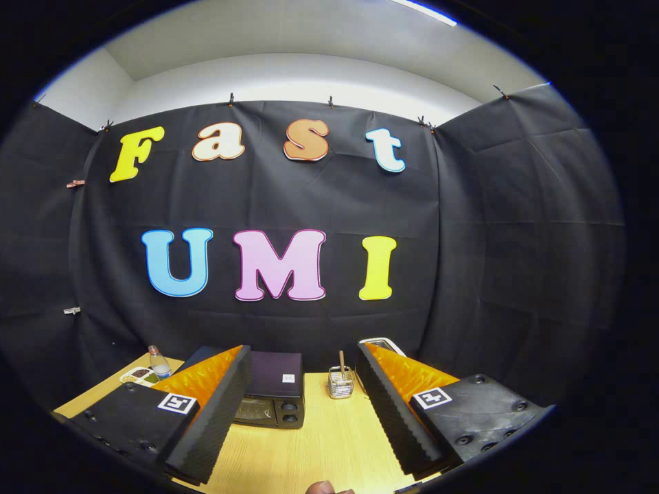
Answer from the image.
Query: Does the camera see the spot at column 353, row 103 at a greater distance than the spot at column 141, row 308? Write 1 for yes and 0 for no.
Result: 1
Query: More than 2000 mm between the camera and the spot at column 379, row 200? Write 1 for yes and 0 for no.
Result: 0
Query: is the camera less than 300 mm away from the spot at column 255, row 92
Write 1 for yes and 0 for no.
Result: 0
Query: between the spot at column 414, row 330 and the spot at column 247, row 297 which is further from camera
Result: The spot at column 414, row 330.
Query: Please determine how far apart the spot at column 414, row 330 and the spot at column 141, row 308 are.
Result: About 1322 mm.
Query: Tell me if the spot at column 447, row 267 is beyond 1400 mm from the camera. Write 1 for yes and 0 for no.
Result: 0
